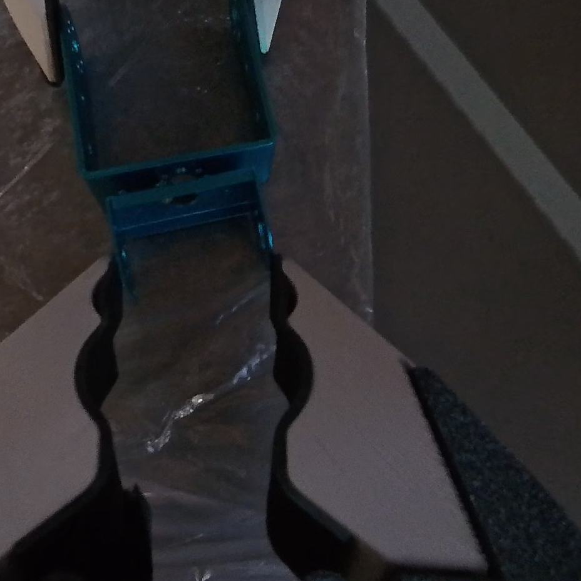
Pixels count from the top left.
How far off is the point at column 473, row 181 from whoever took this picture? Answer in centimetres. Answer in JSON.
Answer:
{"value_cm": 17.7}
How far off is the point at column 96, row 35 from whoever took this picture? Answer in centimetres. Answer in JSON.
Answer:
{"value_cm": 17.0}
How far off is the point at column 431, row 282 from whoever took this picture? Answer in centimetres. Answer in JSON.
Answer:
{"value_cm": 16.7}
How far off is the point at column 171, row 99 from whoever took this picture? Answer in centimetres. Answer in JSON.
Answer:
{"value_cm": 16.9}
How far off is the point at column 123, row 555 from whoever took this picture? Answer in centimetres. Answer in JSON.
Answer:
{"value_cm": 13.4}
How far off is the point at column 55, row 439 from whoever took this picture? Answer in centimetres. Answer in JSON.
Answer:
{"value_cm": 7.2}
